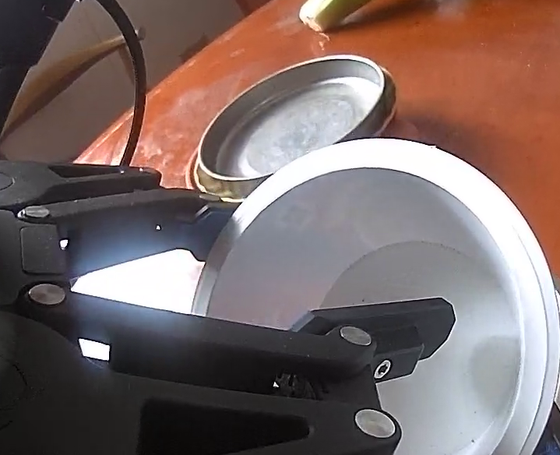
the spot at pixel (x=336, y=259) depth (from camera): 6 inches.
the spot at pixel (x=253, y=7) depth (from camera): 46 inches.
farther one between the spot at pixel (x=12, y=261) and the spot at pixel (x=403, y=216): The spot at pixel (x=403, y=216).
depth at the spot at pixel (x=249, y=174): 13 inches.
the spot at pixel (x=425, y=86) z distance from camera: 15 inches.
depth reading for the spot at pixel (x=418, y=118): 14 inches.
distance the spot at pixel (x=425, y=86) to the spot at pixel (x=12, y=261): 14 inches.
